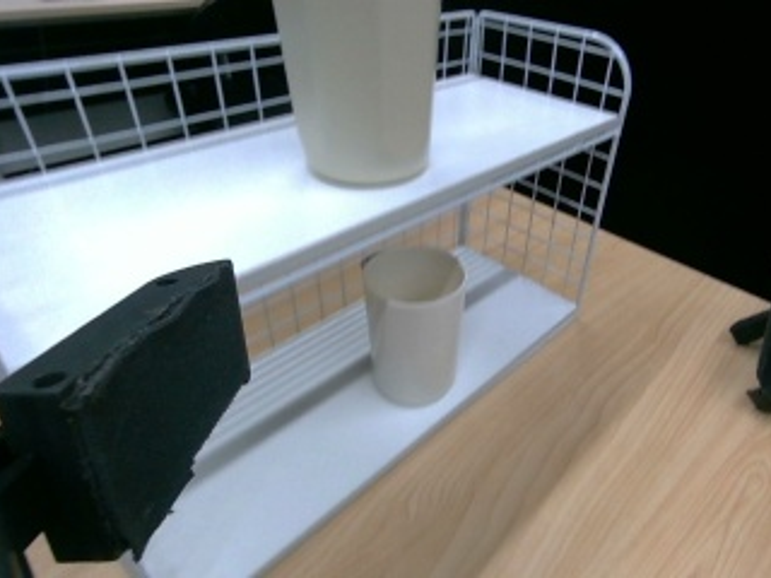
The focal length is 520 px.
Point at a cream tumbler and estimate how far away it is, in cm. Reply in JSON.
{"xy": [357, 42], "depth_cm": 23.5}
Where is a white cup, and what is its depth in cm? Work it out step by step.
Pixel: (413, 275)
Opposite edges: (414, 249), (414, 405)
Size in pixels = 405 - 249 = 156 px
Physical size ≈ 11.5 cm
Distance from the camera = focal length × physical size / size in pixels = 520 × 11.5 / 156 = 38.3 cm
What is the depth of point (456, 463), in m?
0.376
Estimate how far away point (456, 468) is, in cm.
37.2
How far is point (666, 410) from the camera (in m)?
0.434
